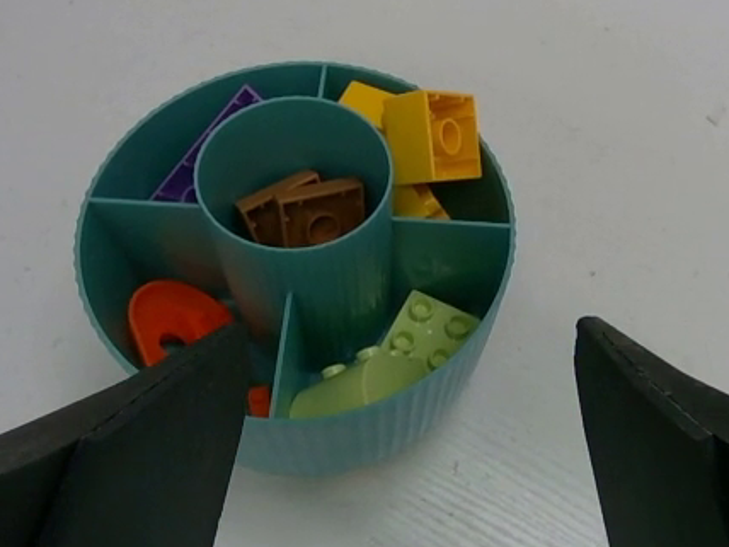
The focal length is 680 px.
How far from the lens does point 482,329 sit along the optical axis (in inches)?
8.50

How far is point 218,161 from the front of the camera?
9.02 inches

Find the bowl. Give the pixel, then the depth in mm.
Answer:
[382, 440], 232 mm

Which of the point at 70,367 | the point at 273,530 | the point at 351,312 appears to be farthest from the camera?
the point at 70,367

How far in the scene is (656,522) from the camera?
0.305 ft

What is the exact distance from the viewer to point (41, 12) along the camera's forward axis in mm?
428

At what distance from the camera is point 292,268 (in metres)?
0.20

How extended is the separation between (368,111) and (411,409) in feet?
0.36

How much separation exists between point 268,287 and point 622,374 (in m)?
0.13

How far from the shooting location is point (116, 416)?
0.318 ft

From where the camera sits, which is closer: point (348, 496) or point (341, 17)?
point (348, 496)

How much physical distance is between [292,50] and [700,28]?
0.27 meters

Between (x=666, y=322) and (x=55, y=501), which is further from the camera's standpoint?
(x=666, y=322)

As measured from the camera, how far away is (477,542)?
26.6 centimetres

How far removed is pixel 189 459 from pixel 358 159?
13.5cm

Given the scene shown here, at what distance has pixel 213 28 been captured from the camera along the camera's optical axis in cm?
42.0

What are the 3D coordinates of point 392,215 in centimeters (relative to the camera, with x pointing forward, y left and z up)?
(23.8, -1.0, 2.1)

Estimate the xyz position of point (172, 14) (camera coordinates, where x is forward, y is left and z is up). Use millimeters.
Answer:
(426, 119, 161)
